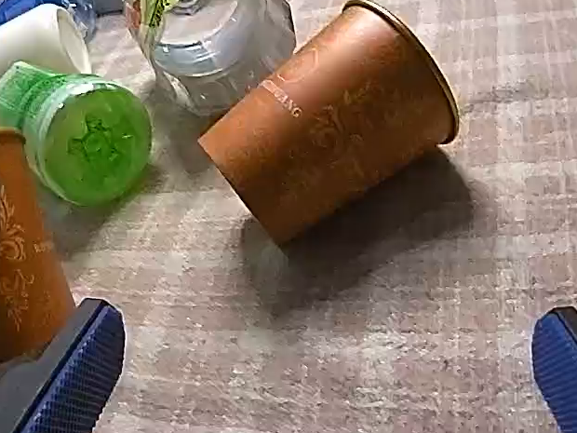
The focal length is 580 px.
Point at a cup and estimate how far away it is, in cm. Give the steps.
Position in the image: (363, 99)
Endpoints: (238, 193), (426, 50)
Apparent size = sqrt((426 - 238)**2 + (193 - 50)**2) = 236 px
True size ~ 8.4 cm
Distance = focal length * true size / apparent size = 580 * 8.4 / 236 = 20.6 cm
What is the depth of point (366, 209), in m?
0.233
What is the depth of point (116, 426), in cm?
19.1
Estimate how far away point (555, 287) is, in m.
0.181
